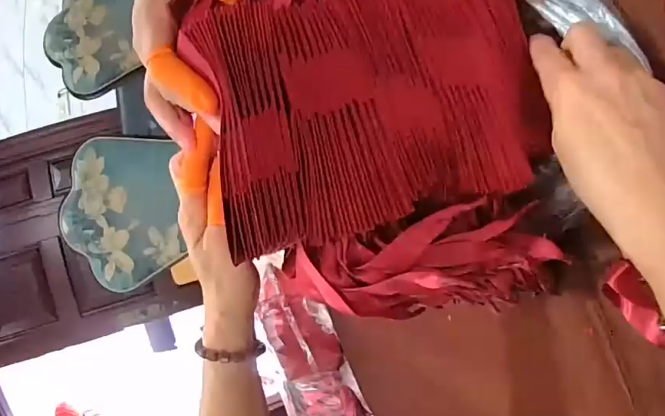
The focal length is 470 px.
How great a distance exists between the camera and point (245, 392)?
0.343 meters

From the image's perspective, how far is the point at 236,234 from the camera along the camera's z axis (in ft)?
0.813

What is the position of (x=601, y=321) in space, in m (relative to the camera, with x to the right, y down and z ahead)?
(0.196, 0.088, 0.304)

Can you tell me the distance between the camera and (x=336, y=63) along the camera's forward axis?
26.8 centimetres

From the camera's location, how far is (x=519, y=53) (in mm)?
295

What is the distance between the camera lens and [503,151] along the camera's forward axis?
278 millimetres

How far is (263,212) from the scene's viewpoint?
0.809 ft

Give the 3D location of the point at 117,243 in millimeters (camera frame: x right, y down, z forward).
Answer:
(-683, 111, 1366)

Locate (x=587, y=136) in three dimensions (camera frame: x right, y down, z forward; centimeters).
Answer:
(12.2, -3.5, 20.2)

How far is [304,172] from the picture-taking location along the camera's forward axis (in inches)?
10.06

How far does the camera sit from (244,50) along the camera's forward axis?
0.848 feet

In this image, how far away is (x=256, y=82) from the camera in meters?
0.255
